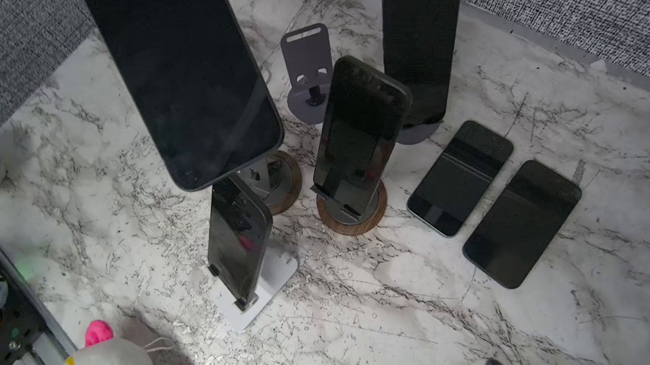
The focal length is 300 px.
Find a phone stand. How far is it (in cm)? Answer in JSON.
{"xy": [306, 50], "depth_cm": 36.7}
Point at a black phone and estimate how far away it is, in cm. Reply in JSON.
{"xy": [422, 0], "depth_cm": 27.9}
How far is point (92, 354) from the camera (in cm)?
32.6
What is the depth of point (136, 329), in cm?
39.7
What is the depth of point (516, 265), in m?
0.345
